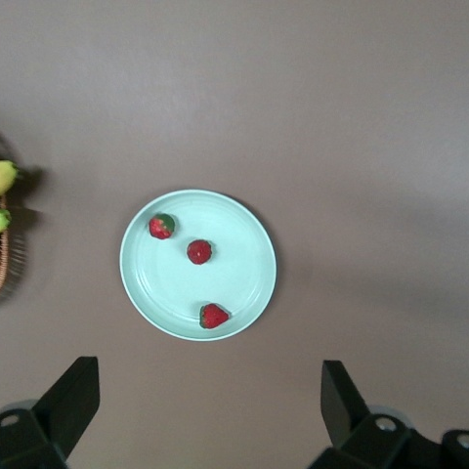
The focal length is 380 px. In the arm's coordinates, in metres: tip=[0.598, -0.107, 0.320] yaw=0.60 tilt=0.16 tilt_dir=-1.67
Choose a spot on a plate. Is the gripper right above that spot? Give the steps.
Plate: at (163, 284)
Spot straight below the gripper: (252, 235)
Offset right in the image ≈ -0.119 m
Offset up in the image ≈ -0.070 m
Image right, in the arm's axes = (cos(yaw), sin(yaw)) = (cos(0.60), sin(0.60)) = (0.825, 0.565)
Image up, in the arm's axes = (-sin(yaw), cos(yaw)) = (-0.565, 0.825)
Move = offset right × image right + offset up × image up = -0.119 × (0.825, 0.565) + (-0.070) × (-0.565, 0.825) = (-0.059, -0.125) m
New position = tip + move = (0.598, -0.107) + (-0.059, -0.125) = (0.539, -0.232) m
Length of the move = √((-0.059)² + (-0.125)²) = 0.138 m
Lined up (within 0.02 m)? 0.138 ≥ 0.02, so no
